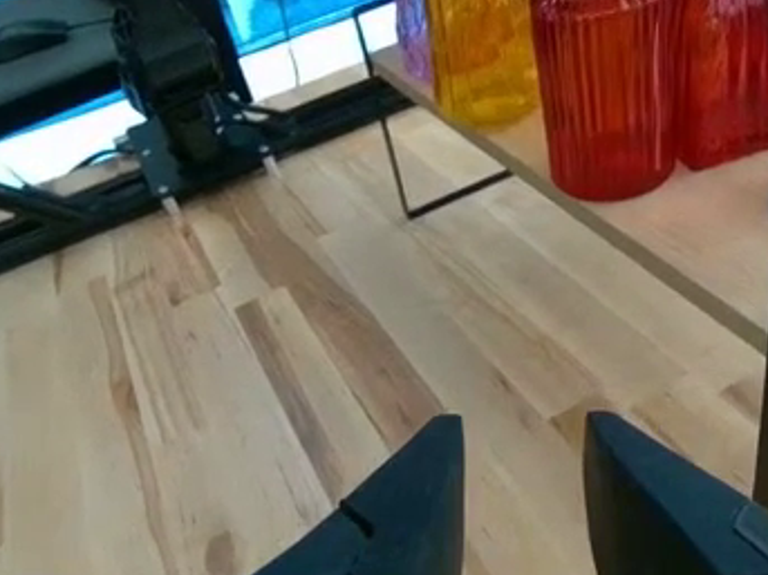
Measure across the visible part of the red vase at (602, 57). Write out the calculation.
Real size ≈ 5.5 cm
Edge pixels: (539, 59), (671, 56)
Size in the image = sqrt((671 - 539)^2 + (59 - 56)^2) = 132 px
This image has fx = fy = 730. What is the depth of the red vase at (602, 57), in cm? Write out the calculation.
Depth = focal length * real size / size in the image = 730 * 5.5 / 132 = 30.4 cm
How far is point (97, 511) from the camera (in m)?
0.45
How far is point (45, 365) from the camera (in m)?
0.57
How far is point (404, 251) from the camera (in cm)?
60.0
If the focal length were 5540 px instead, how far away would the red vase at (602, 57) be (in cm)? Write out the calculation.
Depth = focal length * real size / size in the image = 5540 * 5.5 / 132 = 230.8 cm
